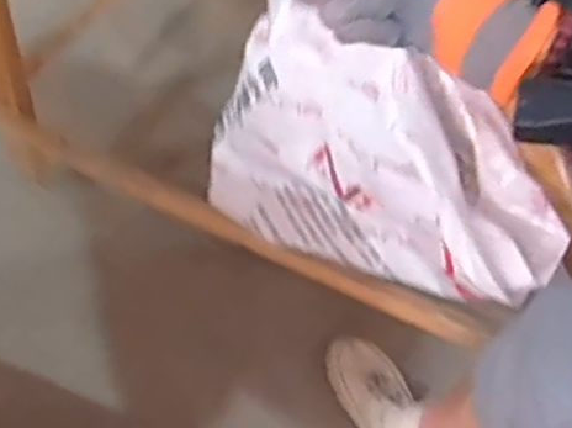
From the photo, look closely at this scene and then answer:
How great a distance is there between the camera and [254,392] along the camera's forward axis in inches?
41.65

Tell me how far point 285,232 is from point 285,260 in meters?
0.067

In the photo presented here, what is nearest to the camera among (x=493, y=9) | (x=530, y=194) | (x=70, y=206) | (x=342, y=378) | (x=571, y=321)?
(x=493, y=9)

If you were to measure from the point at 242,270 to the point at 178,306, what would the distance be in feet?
0.360

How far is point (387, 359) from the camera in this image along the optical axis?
1.105m

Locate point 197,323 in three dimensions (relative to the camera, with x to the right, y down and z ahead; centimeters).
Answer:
(-12.4, 15.4, 108.4)

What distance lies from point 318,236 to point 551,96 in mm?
539

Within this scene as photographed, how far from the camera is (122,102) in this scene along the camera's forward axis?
126.6cm

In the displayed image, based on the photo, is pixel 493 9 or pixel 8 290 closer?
pixel 493 9

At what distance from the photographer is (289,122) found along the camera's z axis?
827 mm

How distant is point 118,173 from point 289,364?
1.171 ft

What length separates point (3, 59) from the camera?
1.014 meters

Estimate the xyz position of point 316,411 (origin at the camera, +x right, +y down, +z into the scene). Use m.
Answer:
(0.041, 0.269, 1.058)

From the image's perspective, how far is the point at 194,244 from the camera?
1136 millimetres

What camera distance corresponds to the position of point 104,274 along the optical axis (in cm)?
108.4

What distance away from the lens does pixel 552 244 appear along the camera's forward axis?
722 millimetres

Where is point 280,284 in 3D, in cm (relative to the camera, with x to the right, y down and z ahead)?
(-0.8, 10.4, 113.9)

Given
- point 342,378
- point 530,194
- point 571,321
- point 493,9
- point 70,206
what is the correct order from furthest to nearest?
1. point 70,206
2. point 342,378
3. point 530,194
4. point 571,321
5. point 493,9

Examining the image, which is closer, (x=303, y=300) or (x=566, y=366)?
(x=566, y=366)

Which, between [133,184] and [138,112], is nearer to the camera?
[133,184]

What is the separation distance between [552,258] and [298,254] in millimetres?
364

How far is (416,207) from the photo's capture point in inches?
29.61

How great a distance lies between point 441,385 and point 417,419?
0.387ft
